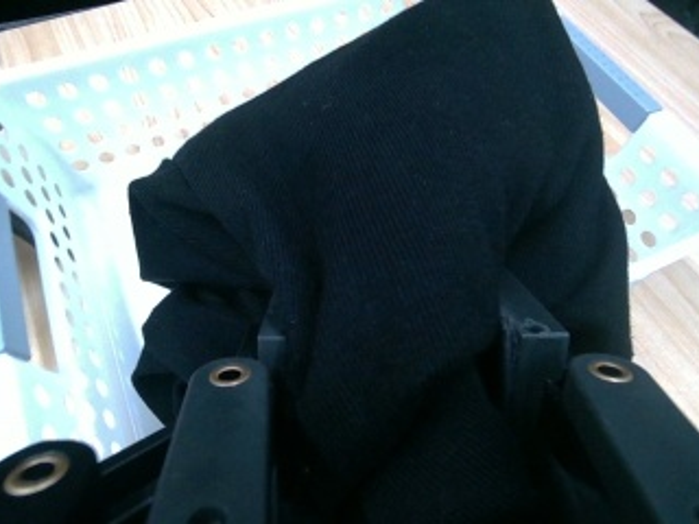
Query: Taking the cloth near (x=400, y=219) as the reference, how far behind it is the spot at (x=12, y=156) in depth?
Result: The extra depth of the spot at (x=12, y=156) over the cloth near (x=400, y=219) is 149 mm.
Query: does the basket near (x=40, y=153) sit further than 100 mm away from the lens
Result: Yes
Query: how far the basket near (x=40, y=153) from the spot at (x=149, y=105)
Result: Taking depth into account, the basket near (x=40, y=153) and the spot at (x=149, y=105) are 62 mm apart.
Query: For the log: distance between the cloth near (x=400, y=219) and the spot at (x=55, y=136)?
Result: Measured point to point, the cloth near (x=400, y=219) and the spot at (x=55, y=136) are 252 mm apart.
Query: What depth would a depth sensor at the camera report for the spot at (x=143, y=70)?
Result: Relative to the camera, the spot at (x=143, y=70) sits at a depth of 244 mm.
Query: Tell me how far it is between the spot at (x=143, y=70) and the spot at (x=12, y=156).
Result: The real-world distance between the spot at (x=143, y=70) and the spot at (x=12, y=156) is approximately 75 mm.
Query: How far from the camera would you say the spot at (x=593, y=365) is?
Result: The distance from the camera to the spot at (x=593, y=365) comes out to 69 mm.
